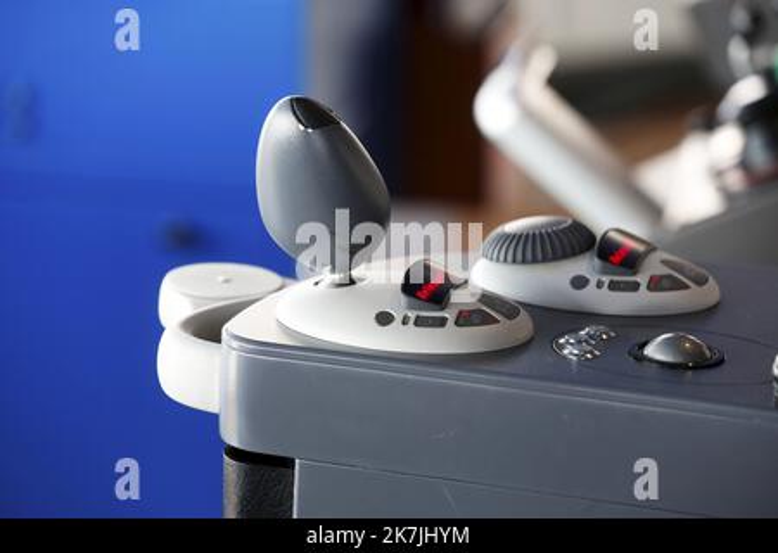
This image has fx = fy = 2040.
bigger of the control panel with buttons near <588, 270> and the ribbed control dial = the control panel with buttons
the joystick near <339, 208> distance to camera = 1050mm
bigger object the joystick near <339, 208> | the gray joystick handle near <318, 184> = the joystick
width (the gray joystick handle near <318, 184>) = 62mm
